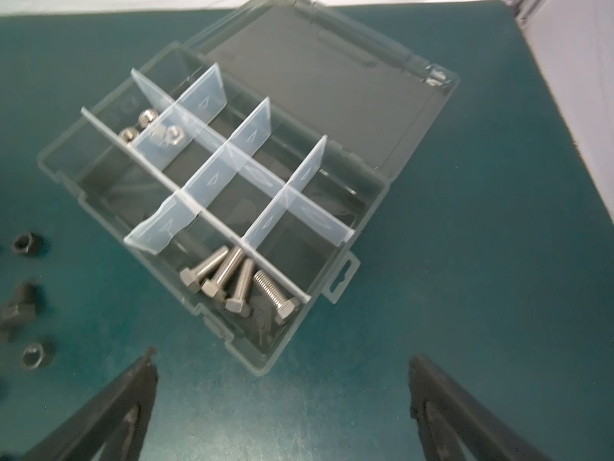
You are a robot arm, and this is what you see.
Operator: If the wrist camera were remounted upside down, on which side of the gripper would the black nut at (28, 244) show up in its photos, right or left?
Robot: right
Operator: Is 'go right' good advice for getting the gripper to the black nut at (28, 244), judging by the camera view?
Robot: no
